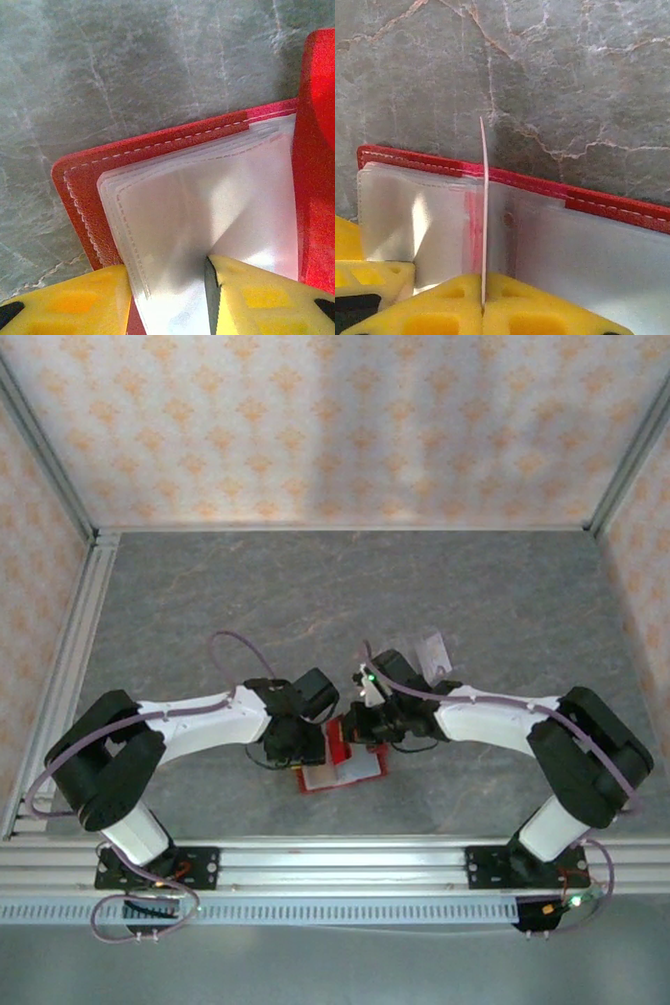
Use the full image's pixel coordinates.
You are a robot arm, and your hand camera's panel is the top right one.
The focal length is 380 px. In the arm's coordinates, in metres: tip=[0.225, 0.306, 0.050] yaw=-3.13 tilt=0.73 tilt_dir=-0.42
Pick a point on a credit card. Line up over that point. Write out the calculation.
Credit card: at (485, 211)
Going straight down, the gripper lands at: (540, 255)
Offset right in the image ≈ -0.018 m
Offset up in the image ≈ 0.011 m
Image right, in the arm's axes = (cos(yaw), sin(yaw)) = (cos(-3.13), sin(-3.13)) = (-1.000, -0.012)
Image up, in the arm's axes = (-sin(yaw), cos(yaw)) = (0.012, -1.000)
Move = offset right × image right + offset up × image up = -0.018 × (-1.000, -0.012) + 0.011 × (0.012, -1.000) = (0.018, -0.011) m
Target = tip + move = (0.225, 0.306) + (0.018, -0.011) = (0.243, 0.295) m
Distance to move = √(0.018² + (-0.011)²) = 0.021 m
Lined up before moving (within 0.02 m)? 0.021 ≥ 0.02, so no
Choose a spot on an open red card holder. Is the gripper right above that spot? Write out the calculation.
Open red card holder: at (635, 259)
Going straight down, the gripper lands at: (540, 255)
Offset right in the image ≈ 0.027 m
Offset up in the image ≈ 0.007 m
Image right, in the arm's axes = (cos(yaw), sin(yaw)) = (cos(-3.13), sin(-3.13)) = (-1.000, -0.012)
Image up, in the arm's axes = (-sin(yaw), cos(yaw)) = (0.012, -1.000)
Move = offset right × image right + offset up × image up = 0.027 × (-1.000, -0.012) + 0.007 × (0.012, -1.000) = (-0.027, -0.007) m
Target = tip + move = (0.225, 0.306) + (-0.027, -0.007) = (0.198, 0.299) m
Distance to move = √((-0.027)² + (-0.007)²) = 0.028 m
Lined up (within 0.02 m)? 0.028 ≥ 0.02, so no
